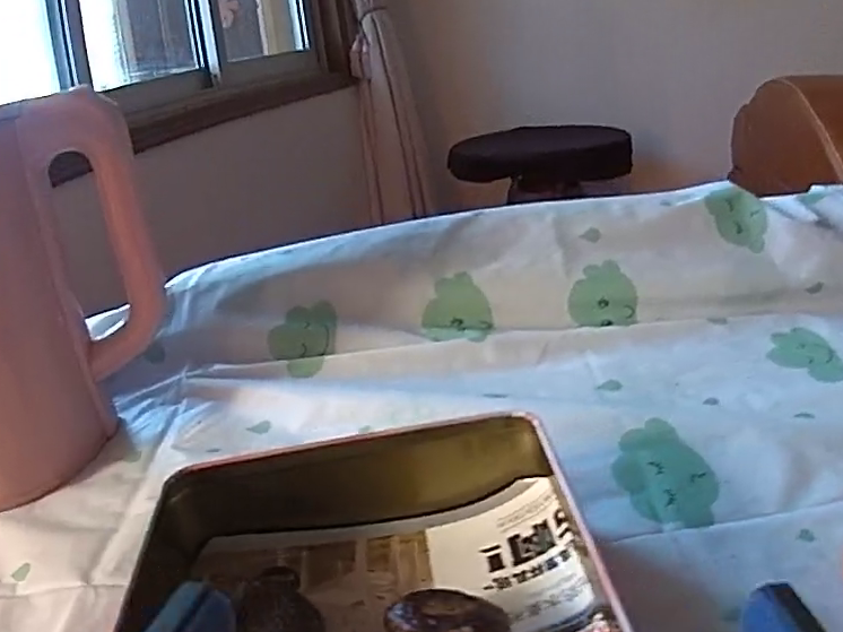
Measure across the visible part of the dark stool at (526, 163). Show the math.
Actual span: about 56.2 cm
Edge pixels: (450, 170), (631, 154)
Span in pixels = sqrt((631 - 450)^2 + (170 - 154)^2) = 182 px
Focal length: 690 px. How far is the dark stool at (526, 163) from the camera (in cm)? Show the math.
Distance from the camera = focal length * actual span / span in pixels = 690 * 56.2 / 182 = 213.1 cm
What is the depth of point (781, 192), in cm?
157.2
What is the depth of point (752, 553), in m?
0.242
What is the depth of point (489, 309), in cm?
42.6
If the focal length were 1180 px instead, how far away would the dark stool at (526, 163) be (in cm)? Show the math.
Distance from the camera = focal length * actual span / span in pixels = 1180 * 56.2 / 182 = 364.4 cm
